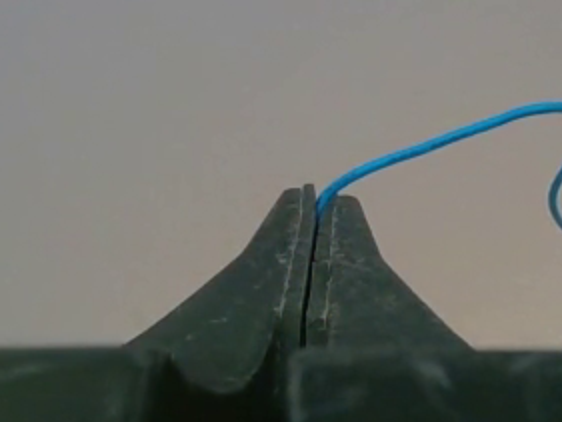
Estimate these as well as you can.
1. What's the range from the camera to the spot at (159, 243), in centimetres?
Around 40.6 centimetres.
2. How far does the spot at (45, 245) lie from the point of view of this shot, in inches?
Around 16.0 inches.
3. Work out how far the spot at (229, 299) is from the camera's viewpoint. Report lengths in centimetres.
Around 9.6 centimetres.
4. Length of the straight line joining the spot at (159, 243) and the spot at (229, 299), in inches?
Around 12.4 inches.
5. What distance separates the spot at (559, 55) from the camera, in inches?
Around 12.6 inches.
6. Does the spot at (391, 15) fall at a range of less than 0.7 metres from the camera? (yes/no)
Yes.
